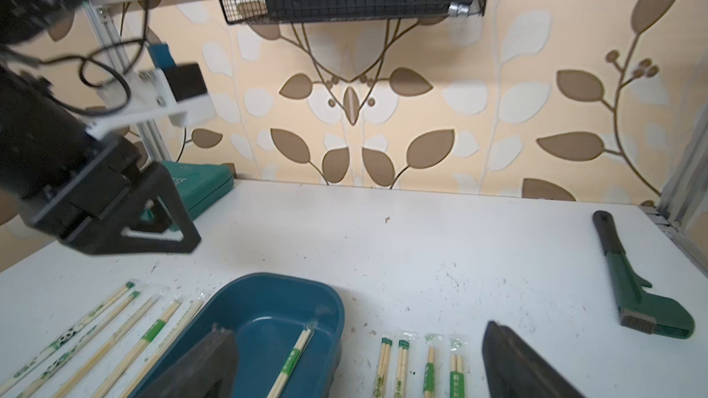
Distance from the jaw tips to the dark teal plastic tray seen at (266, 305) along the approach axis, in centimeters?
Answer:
20.1 centimeters.
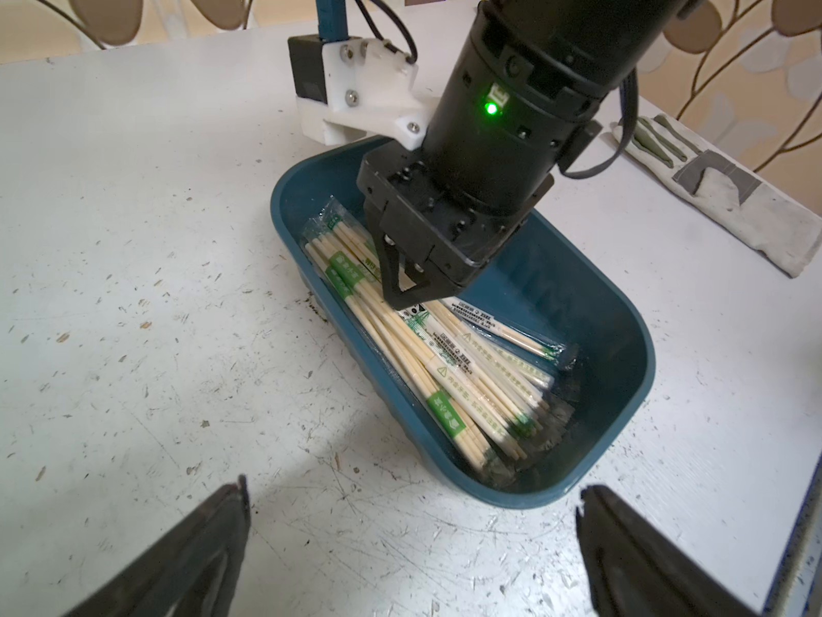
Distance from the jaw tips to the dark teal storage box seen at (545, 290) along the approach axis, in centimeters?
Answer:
18.9 centimeters.
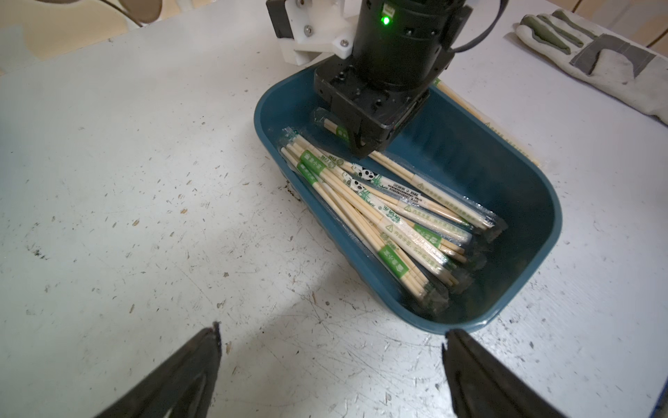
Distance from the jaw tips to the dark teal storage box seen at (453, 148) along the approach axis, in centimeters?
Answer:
18.1 centimeters.
